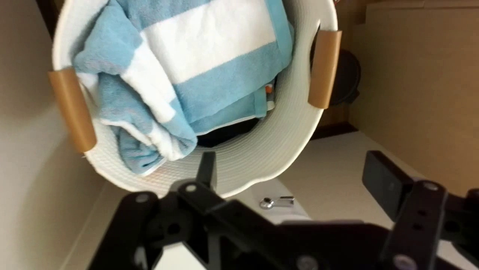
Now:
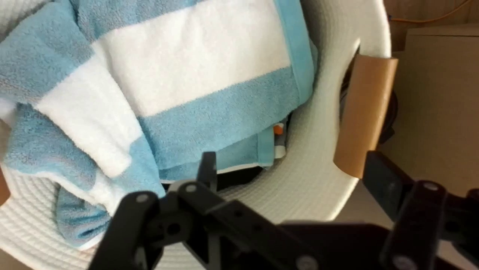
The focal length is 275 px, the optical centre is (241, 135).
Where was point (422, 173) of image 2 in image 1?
[383, 126]
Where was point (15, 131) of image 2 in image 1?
[102, 94]
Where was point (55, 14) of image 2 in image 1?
[117, 15]
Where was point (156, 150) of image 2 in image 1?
[184, 108]
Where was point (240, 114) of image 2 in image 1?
[243, 77]
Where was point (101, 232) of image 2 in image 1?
[154, 165]
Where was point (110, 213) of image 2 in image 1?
[160, 152]
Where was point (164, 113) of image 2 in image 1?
[190, 80]
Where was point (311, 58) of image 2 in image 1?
[289, 35]
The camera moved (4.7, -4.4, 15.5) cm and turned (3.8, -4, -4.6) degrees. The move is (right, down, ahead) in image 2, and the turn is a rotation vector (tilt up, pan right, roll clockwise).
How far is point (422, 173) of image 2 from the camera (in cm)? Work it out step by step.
In image 1: (383, 126)
Lens distortion: small
Without the rotation = (383, 126) rotated by (-3.8, 4, 4.6) degrees = (408, 157)
Shift in y = 157 - 173 = -16 px
Pixels from centre = 157 - 135 = 22 px
Depth = (focal length · move down - pixels from centre · move ahead) / shift = (275 · (-4.4) - 22 · 15.5) / (-16) = (-1210 - 341) / (-16) = -1551 / (-16) = 96.9 cm
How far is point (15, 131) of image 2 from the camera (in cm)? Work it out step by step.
In image 1: (102, 94)
Lens distortion: small
Without the rotation = (102, 94) rotated by (-3.8, 4, 4.6) degrees = (129, 104)
Shift in x = 129 - 15 = 114 px
Pixels from centre = 129 - 241 = -112 px
Depth = (focal length · move right - pixels from centre · move ahead) / shift = (275 · 4.7 - (-112) · 15.5) / 114 = (1292.5 - (-1736)) / 114 = 3028.5 / 114 = 26.6 cm
